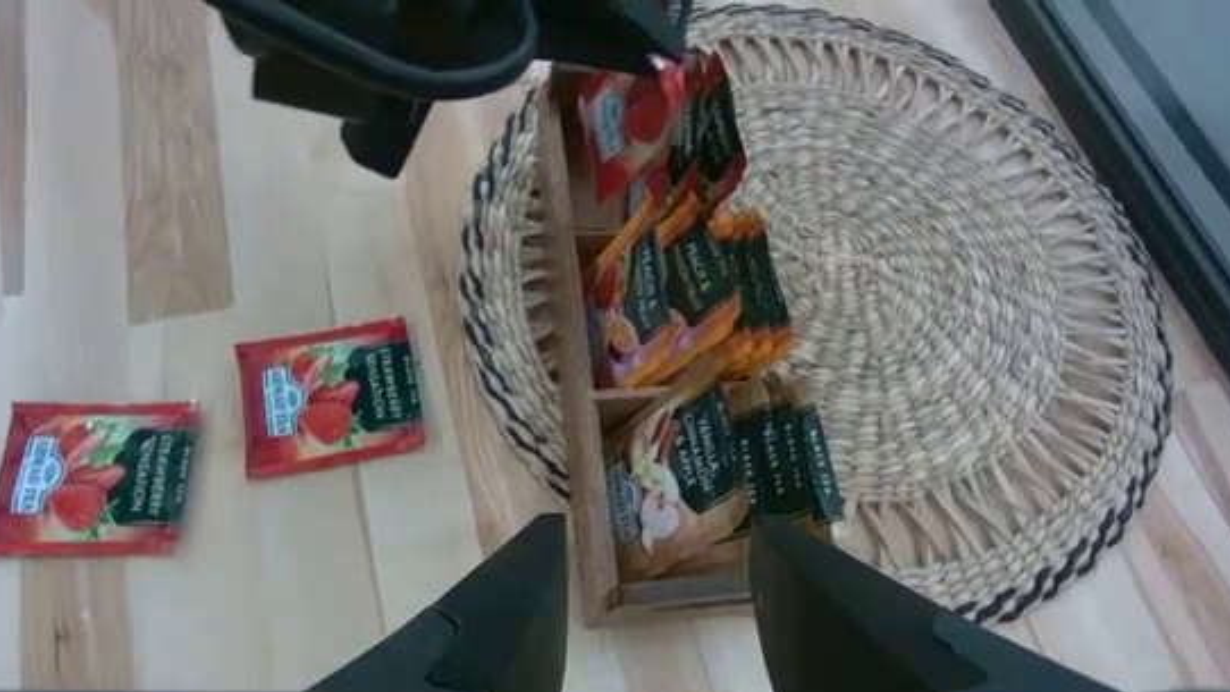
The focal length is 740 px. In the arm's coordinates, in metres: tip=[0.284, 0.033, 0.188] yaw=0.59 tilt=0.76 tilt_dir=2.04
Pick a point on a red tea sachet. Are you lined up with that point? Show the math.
Red tea sachet: at (91, 484)
Spot straight below the gripper: (558, 652)
Offset right in the image ≈ -0.194 m
Offset up in the image ≈ 0.063 m
Image right, in the arm's axes = (cos(yaw), sin(yaw)) = (cos(0.59), sin(0.59)) = (0.831, 0.556)
Image up, in the arm's axes = (-sin(yaw), cos(yaw)) = (-0.556, 0.831)
Move = offset right · image right + offset up · image up = -0.194 · (0.831, 0.556) + 0.063 · (-0.556, 0.831) = (-0.196, -0.056) m
Goal = tip + move = (0.284, 0.033) + (-0.196, -0.056) = (0.088, -0.023) m
Length of the move = √((-0.196)² + (-0.056)²) = 0.204 m
Lined up (within 0.02 m)? 0.204 ≥ 0.02, so no
